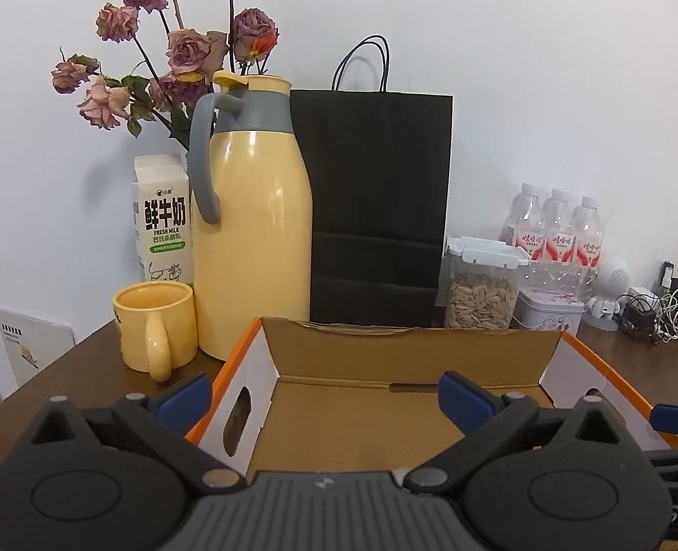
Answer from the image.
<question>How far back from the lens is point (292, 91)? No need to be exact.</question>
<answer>The depth is 450 millimetres.</answer>
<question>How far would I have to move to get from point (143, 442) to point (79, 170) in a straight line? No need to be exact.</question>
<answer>approx 797 millimetres</answer>
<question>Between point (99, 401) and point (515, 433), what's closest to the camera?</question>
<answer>Point (515, 433) is closer.</answer>
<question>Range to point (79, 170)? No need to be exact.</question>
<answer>The depth is 603 millimetres.</answer>
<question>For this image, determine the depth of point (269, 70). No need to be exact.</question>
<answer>Point (269, 70) sits about 524 millimetres away.</answer>
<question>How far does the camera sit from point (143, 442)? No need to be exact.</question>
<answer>Estimated at 67 millimetres.</answer>
